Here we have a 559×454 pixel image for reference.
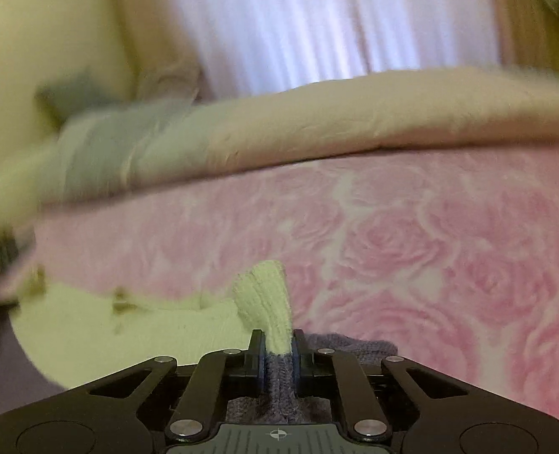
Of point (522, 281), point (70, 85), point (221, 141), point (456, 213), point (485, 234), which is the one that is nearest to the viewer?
point (522, 281)

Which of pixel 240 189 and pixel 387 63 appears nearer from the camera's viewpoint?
pixel 240 189

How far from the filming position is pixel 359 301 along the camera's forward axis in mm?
255

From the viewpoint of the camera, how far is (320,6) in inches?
54.70

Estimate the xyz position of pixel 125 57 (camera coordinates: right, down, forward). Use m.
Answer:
(-0.980, -1.126, 1.649)

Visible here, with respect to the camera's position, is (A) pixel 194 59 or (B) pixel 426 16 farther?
(A) pixel 194 59

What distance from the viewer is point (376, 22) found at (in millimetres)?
1362

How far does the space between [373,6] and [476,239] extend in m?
1.605

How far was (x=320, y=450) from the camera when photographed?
0.156ft

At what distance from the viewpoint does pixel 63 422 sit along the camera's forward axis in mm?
46

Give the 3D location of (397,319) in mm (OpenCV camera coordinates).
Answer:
(92, 70, 224)

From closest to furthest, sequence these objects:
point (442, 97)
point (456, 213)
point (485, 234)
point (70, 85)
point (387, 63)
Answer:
point (485, 234), point (456, 213), point (442, 97), point (70, 85), point (387, 63)

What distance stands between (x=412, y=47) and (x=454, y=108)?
3.982 ft

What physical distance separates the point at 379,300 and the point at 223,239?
0.220 meters

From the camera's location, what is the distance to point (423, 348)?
7.59 inches

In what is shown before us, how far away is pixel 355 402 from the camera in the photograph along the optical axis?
6.3cm

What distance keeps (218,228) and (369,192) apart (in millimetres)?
213

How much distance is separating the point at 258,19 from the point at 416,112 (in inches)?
55.95

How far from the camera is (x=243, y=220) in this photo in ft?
1.418

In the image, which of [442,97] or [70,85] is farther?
[70,85]

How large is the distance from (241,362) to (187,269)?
11.07 inches

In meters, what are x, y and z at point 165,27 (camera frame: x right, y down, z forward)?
(-0.707, -1.285, 1.607)

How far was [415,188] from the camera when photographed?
16.01 inches
